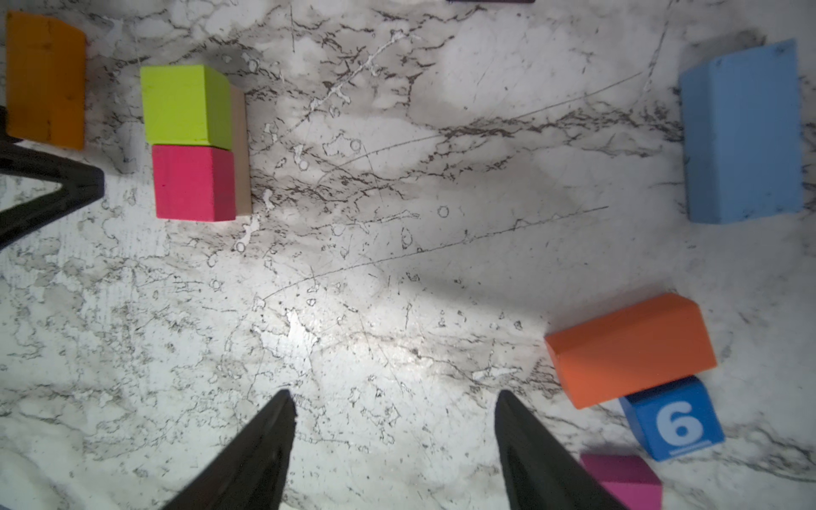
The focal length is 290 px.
Up or down in the image to point at the magenta cube seen at [624, 473]?
A) down B) up
Answer: A)
Should you shift left or right to be lined up with the magenta cube seen at [624, 473]?
A) right B) left
Answer: A)
Up or down, in the image from the gripper's camera, to point the fingers at the green cube seen at [185, 92]?
A) up B) down
Answer: A)
Left of the end effector or right of it, where's the orange brick seen at [630, 351]?
A) left B) right
Answer: B)
up or down, end-effector frame, gripper line to the light blue brick seen at [732, 135], how far
A) down by 74 millimetres B) up by 74 millimetres
Answer: B)
Tell the distance of the fingers tips to the dark red block seen at [194, 172].
A) 79 millimetres B) 184 millimetres C) 121 millimetres
Answer: C)
